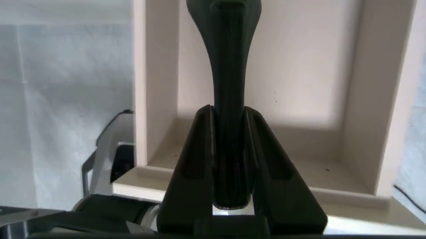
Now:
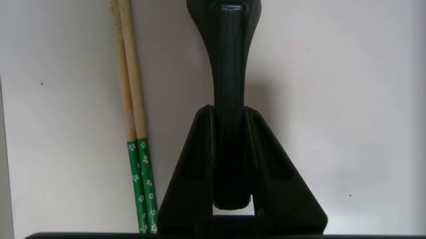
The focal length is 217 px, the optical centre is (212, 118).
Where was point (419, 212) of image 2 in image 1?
[333, 90]
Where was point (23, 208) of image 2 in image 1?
[183, 80]
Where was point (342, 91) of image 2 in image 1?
[309, 41]
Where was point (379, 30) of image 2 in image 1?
[326, 18]
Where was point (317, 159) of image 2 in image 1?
[296, 67]
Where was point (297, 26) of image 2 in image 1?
[295, 15]
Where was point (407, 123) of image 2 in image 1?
[332, 55]
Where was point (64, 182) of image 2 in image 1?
[200, 70]
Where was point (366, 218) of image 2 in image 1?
[313, 92]
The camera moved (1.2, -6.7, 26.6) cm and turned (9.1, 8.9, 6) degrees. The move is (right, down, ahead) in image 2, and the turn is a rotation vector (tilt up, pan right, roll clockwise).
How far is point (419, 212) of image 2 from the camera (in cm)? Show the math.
Same point in image 1: (333, 90)
Lens distortion: small
Without the rotation = (333, 90) rotated by (-9.1, -8.9, -6) degrees = (289, 116)
Disparity in x = 289 - 419 = -130 px
Pixels from centre = 289 - 212 = 77 px
Depth = (focal length * move right - pixels from centre * move ahead) / disparity = (217 * 1.2 - 77 * 26.6) / (-130) = (260.4 - 2048.2) / (-130) = -1787.8 / (-130) = 13.8 cm
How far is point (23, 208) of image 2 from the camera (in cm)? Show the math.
Same point in image 1: (183, 80)
Lens distortion: small
Without the rotation = (183, 80) rotated by (-9.1, -8.9, -6) degrees = (146, 119)
Disparity in x = 146 - 23 = 123 px
Pixels from centre = 146 - 212 = -66 px
Depth = (focal length * move right - pixels from centre * move ahead) / disparity = (217 * 1.2 - (-66) * 26.6) / 123 = (260.4 - (-1755.6)) / 123 = 2016 / 123 = 16.4 cm
